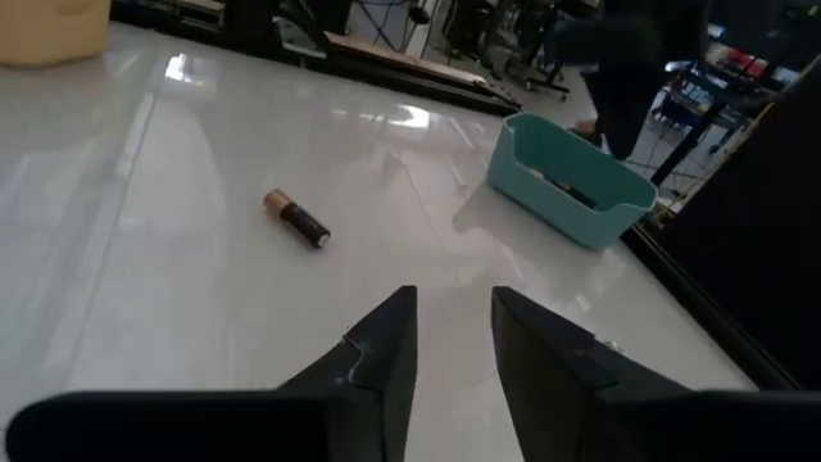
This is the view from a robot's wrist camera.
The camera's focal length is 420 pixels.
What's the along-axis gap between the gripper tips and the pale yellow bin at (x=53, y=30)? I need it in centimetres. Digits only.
22.5
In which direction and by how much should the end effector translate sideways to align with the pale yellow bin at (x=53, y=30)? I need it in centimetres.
left by 26.4
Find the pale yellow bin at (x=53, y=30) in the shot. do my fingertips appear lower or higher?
lower
